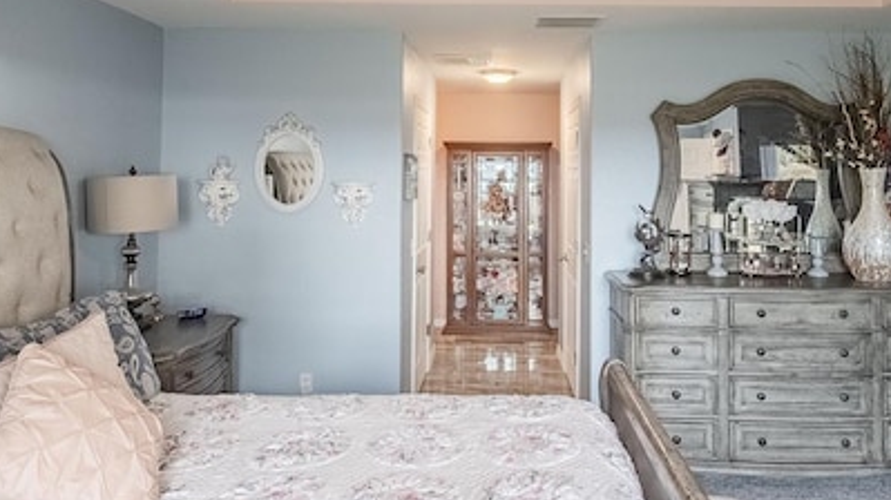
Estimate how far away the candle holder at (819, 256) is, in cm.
386.4
